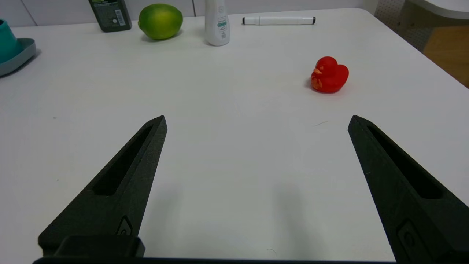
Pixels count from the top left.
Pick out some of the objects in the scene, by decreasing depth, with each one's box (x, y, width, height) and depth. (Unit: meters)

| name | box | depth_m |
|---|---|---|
| white marker | [243, 16, 72, 9] | 0.503 |
| gray saucer | [0, 38, 36, 38] | 0.437 |
| white plastic bottle | [205, 0, 25, 46] | 0.421 |
| red rubber duck | [311, 56, 38, 37] | 0.294 |

